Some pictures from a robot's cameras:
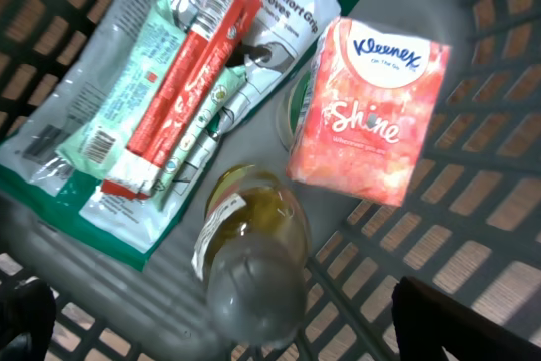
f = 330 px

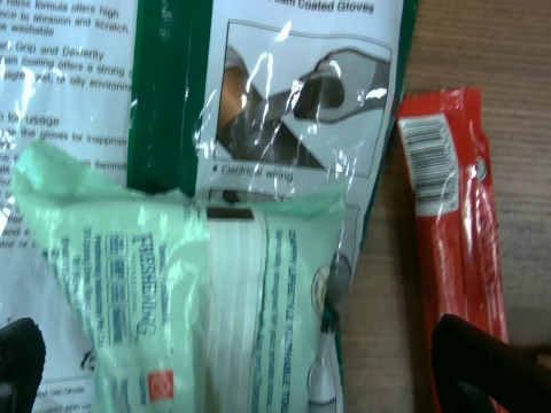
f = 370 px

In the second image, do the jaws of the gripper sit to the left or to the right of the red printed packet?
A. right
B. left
B.
